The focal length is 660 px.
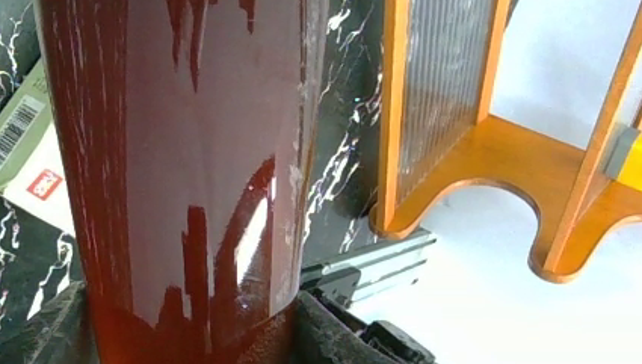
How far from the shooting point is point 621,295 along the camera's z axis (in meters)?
0.727

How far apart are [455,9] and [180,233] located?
1.620 ft

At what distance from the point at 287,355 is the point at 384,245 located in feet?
1.942

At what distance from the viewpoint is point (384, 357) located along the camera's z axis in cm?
9.8

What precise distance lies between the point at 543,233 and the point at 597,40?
9.22 inches

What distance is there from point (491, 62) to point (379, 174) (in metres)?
0.182

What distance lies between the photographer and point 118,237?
0.341 feet

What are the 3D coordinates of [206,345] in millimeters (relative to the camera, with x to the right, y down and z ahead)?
(-20, 28, 111)

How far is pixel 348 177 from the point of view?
563 millimetres

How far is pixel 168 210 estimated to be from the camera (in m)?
0.101

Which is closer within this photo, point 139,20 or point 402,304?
point 139,20

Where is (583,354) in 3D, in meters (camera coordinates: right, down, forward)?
(0.277, 0.186, 0.751)

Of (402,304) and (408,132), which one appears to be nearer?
(408,132)

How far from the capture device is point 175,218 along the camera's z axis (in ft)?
0.332

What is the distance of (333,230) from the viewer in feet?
1.925

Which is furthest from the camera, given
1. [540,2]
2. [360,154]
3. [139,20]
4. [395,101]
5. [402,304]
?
[402,304]

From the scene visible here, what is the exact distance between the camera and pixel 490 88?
27.33 inches

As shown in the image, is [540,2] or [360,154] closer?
[360,154]

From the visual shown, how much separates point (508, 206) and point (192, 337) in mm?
710

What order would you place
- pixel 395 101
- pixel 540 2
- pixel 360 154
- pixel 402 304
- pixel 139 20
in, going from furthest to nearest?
pixel 402 304, pixel 540 2, pixel 360 154, pixel 395 101, pixel 139 20

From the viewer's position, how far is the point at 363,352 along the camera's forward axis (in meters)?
0.101

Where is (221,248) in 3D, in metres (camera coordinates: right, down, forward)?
(-0.016, 0.011, 0.105)

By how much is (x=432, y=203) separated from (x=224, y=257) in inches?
21.57
